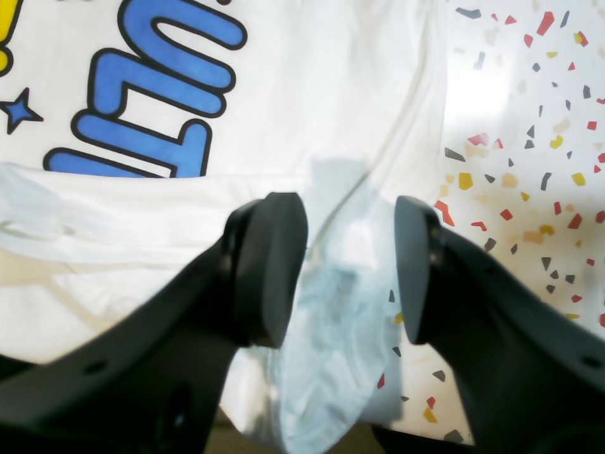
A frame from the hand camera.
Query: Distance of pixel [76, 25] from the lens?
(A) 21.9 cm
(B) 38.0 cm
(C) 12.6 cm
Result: (A) 21.9 cm
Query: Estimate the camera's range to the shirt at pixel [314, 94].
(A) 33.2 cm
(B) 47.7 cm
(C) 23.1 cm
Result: (C) 23.1 cm
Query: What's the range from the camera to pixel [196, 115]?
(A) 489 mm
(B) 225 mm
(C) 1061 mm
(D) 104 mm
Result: (B) 225 mm
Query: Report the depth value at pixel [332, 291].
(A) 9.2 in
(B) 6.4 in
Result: (A) 9.2 in
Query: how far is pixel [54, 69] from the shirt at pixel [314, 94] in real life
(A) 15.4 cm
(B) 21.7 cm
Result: (A) 15.4 cm
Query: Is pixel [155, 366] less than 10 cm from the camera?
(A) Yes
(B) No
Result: (A) Yes
